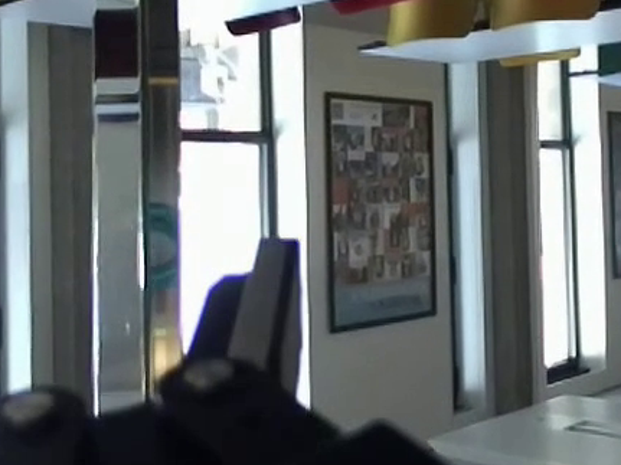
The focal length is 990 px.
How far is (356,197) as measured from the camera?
5.232 metres

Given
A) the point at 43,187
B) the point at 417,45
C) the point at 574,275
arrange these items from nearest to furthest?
the point at 43,187 < the point at 417,45 < the point at 574,275

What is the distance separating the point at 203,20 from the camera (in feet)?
11.697

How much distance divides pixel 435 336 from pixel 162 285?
17.669ft

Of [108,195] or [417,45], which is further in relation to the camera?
[417,45]

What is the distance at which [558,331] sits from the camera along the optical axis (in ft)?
22.005

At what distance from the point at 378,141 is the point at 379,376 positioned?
126.6cm

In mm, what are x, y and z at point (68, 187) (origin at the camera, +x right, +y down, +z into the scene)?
(-947, -182, 3948)

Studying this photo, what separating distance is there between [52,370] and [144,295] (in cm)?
370.2

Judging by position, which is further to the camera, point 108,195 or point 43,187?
point 43,187

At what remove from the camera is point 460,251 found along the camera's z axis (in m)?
5.778

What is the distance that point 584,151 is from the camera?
6864mm

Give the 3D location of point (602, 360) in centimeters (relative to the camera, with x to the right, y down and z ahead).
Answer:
(209.2, 90.9, 701.5)

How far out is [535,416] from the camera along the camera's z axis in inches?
190.62

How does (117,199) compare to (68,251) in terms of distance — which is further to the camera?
(68,251)

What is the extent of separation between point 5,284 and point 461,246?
8.938ft

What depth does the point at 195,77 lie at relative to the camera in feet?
15.700

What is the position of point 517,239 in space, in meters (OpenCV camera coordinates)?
(1.267, 0.040, 5.958)

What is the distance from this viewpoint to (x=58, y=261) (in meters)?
3.939

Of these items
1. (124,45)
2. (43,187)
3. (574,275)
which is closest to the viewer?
(124,45)

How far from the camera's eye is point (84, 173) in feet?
13.106

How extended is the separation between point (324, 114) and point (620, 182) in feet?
9.982

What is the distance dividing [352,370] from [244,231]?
946 mm
